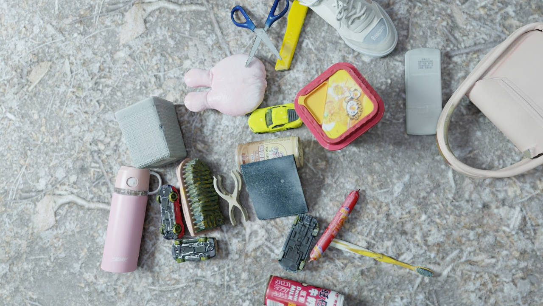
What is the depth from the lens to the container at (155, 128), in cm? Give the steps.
Edge pixels: (142, 100), (166, 164)
Actual size parallel to the image plane: about 13.2 cm
Size in the image = sqrt((166 - 142)^2 + (164 - 100)^2) = 68 px
Focal length: about 390 px
Distance from the camera = focal length * actual size / size in the image = 390 * 13.2 / 68 = 75.7 cm
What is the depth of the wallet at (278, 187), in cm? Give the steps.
Edge pixels: (267, 159), (282, 217)
Actual size parallel to the image plane: about 10.5 cm
Size in the image = sqrt((282 - 267)^2 + (217 - 159)^2) = 60 px
Distance from the camera = focal length * actual size / size in the image = 390 * 10.5 / 60 = 68.2 cm
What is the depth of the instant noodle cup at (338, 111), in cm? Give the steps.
Edge pixels: (308, 129), (368, 82)
Actual size parallel to the image plane: about 12.6 cm
Size in the image = sqrt((368 - 308)^2 + (129 - 82)^2) = 76 px
Distance from the camera = focal length * actual size / size in the image = 390 * 12.6 / 76 = 64.7 cm
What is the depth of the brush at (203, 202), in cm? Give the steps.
Edge pixels: (189, 158), (207, 229)
Actual size parallel to the image plane: about 13.8 cm
Size in the image = sqrt((207 - 189)^2 + (229 - 158)^2) = 73 px
Distance from the camera = focal length * actual size / size in the image = 390 * 13.8 / 73 = 73.7 cm
